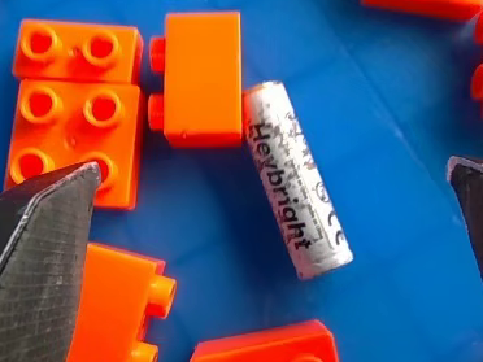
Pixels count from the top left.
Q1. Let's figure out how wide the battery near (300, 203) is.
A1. 1.3cm

